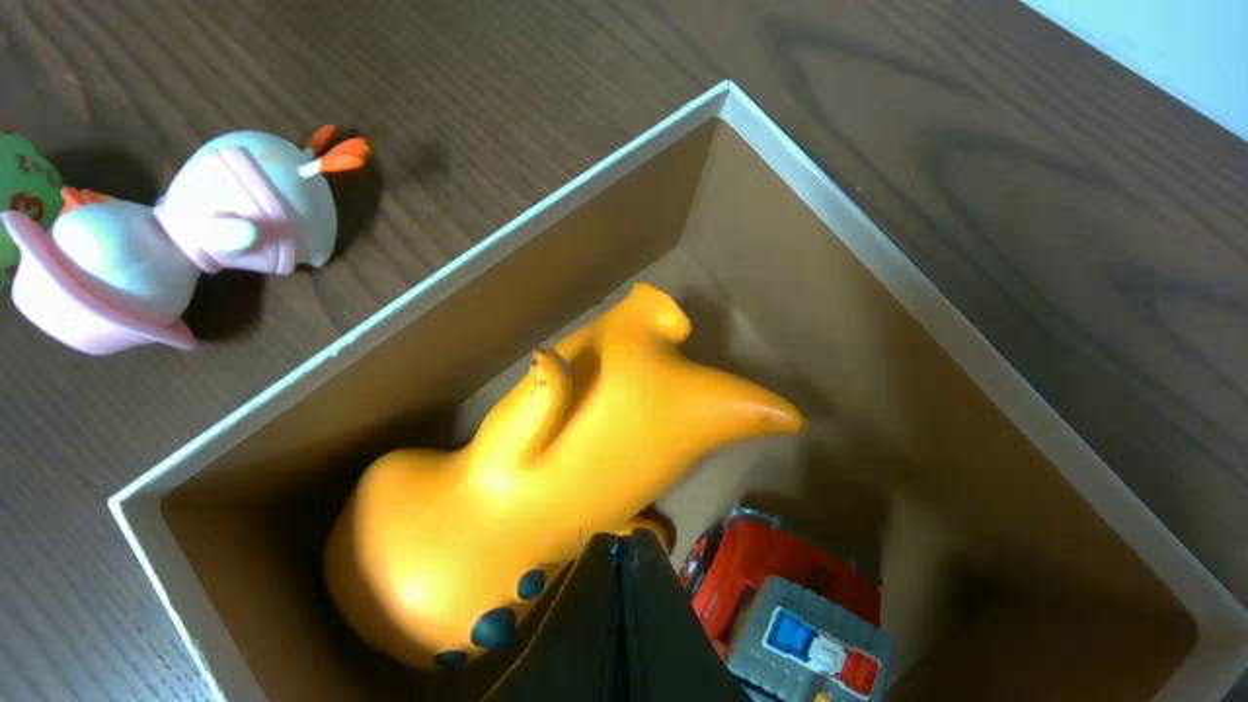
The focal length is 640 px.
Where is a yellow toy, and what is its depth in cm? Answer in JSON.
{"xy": [465, 525], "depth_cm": 17.5}
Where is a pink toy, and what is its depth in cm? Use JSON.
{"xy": [244, 215], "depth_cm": 21.9}
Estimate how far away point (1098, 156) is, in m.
0.297
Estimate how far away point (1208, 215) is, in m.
0.291
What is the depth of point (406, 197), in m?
0.275
